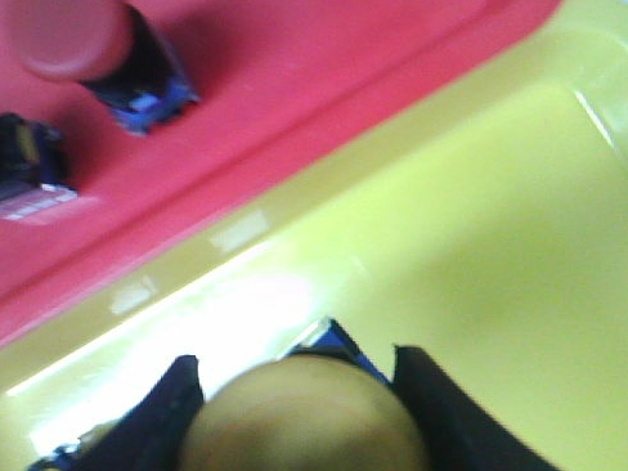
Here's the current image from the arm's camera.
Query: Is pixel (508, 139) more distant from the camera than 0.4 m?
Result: no
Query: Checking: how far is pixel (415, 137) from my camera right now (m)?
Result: 0.248 m
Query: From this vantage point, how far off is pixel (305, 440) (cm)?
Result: 8.5 cm
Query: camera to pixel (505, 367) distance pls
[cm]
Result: 24.1 cm
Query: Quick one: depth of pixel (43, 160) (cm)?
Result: 23.5 cm
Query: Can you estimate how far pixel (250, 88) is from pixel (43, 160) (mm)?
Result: 85 mm
